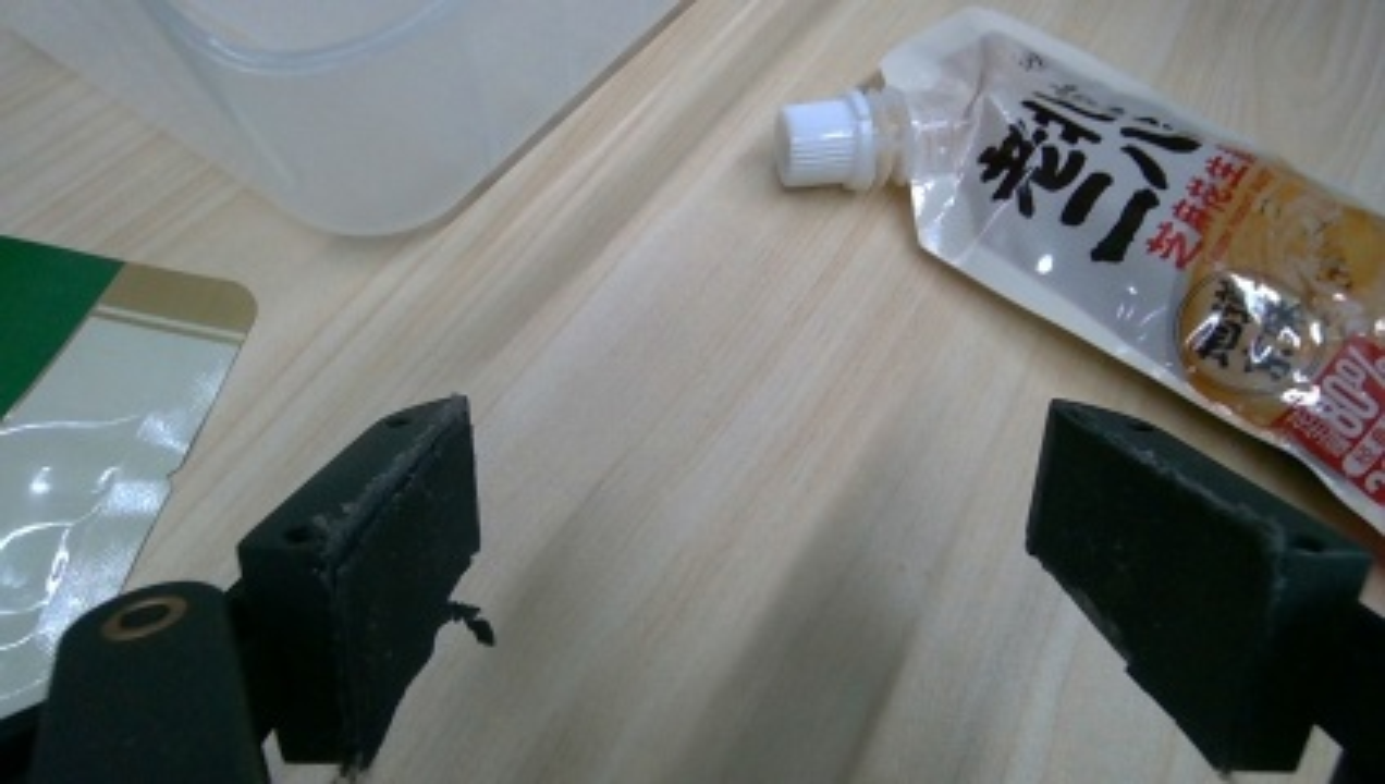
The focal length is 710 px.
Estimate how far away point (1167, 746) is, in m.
0.116
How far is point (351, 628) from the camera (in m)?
0.062
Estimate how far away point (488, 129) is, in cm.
13.9
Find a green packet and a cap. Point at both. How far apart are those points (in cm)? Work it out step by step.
Green packet: pixel (122, 334), depth ≈ 13.4 cm
Cap: pixel (824, 132), depth ≈ 14.9 cm
Offset across the image ≈ 14.3 cm
Depth offset = 14.9 − 13.4 = 1.5 cm
Distance = √(offset across the image² + depth offset²) = √(14.3² + 1.5²) = 14.4 cm
